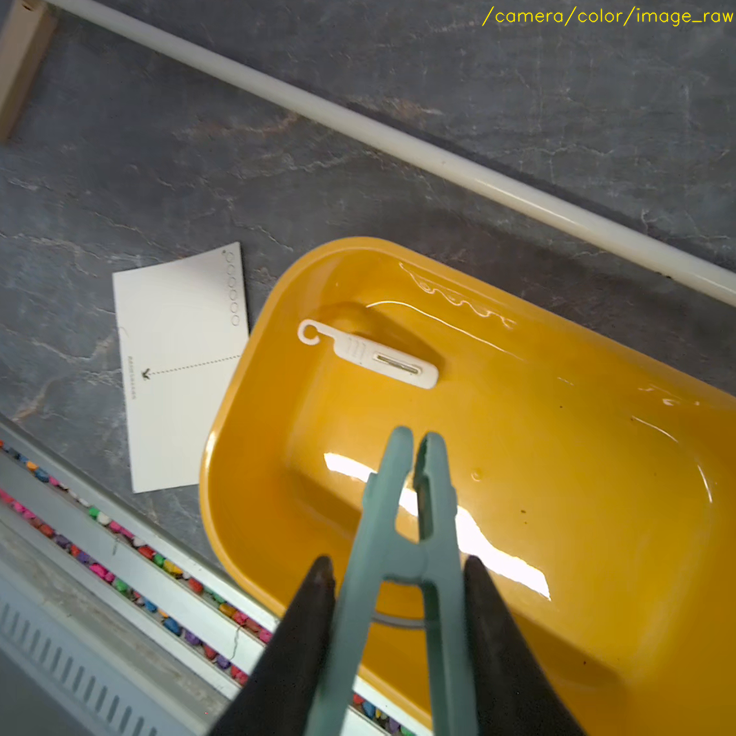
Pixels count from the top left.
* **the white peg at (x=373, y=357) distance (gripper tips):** 145 mm
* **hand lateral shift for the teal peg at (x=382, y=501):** 3 mm left
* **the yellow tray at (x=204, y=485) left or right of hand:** left
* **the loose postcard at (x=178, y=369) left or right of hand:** left
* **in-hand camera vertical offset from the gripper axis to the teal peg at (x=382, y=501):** 17 mm up
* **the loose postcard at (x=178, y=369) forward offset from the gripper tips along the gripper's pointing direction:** 186 mm
